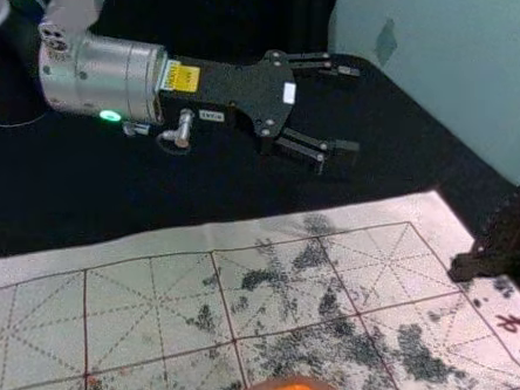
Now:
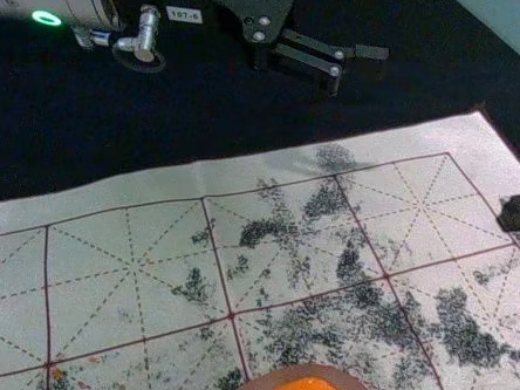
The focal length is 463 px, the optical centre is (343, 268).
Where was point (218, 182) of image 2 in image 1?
[224, 240]
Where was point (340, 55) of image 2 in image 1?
[324, 147]
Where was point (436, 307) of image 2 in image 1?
[397, 337]
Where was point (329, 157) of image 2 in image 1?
[314, 223]
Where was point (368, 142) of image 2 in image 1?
[345, 212]
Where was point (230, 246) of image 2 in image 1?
[233, 289]
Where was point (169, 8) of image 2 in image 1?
[200, 111]
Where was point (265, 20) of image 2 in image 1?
[270, 121]
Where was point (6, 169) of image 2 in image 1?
[51, 226]
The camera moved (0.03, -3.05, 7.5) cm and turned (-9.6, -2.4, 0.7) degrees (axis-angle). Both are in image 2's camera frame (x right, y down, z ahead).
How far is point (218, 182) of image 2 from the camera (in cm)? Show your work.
Match in image 1: (224, 240)
Lens distortion: small
With the camera's turn undone = (224, 240) rotated by (9.6, 2.4, -0.7) degrees = (241, 163)
Shift in x = 241 - 218 = 23 px
Pixels from centre = 241 - 343 = -102 px
Depth = (focal length * move right - pixels from centre * move ahead) / shift = (463 * 0.03 - (-102) * 7.5) / 23 = (13.89 - (-765)) / 23 = 778.89 / 23 = 33.9 cm
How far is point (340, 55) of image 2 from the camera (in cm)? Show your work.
Match in image 1: (324, 147)
Lens distortion: small
With the camera's turn undone = (324, 147) rotated by (9.6, 2.4, -0.7) degrees = (341, 60)
Shift in y = 60 - 55 = 5 px, too small to triangulate
Depth ≈ 23.9 cm
